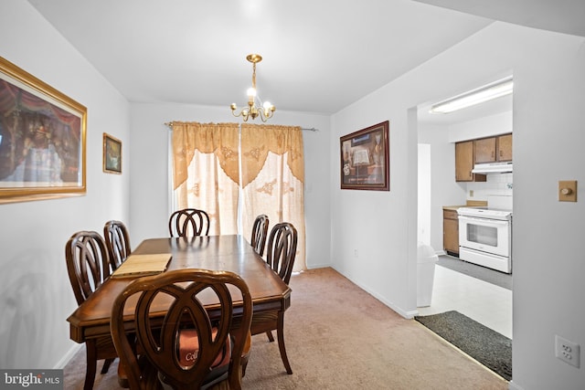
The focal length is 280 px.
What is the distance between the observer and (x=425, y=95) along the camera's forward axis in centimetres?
257

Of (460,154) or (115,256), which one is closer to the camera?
(115,256)

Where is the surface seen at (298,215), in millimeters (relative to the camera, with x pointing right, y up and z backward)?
(92, -312, -4348)

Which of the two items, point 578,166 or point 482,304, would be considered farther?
point 482,304

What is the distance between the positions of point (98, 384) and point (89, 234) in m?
1.05

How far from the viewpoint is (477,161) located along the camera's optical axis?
193 inches

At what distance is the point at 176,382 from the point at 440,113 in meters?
4.38

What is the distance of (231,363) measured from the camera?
1.18m

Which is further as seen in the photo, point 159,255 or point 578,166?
point 159,255

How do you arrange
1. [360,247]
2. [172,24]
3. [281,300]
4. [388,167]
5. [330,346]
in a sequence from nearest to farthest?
[281,300]
[172,24]
[330,346]
[388,167]
[360,247]

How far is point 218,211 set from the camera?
3.93 metres

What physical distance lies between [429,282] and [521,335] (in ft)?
4.23

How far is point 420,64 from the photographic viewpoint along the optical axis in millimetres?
2596

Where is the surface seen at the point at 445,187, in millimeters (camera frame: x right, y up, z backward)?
(2930, 140, -5359)

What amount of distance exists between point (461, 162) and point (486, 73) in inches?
146

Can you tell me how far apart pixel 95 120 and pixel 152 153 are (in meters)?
1.15

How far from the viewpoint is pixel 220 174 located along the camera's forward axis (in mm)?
4012

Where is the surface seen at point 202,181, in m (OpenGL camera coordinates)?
(-1.26, 0.19, -3.93)

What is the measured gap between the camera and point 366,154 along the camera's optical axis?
140 inches

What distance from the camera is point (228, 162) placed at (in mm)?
3990

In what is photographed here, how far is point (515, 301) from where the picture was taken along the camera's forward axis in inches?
71.5

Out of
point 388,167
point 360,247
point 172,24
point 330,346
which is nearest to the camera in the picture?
point 172,24

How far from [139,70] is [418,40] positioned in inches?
99.7
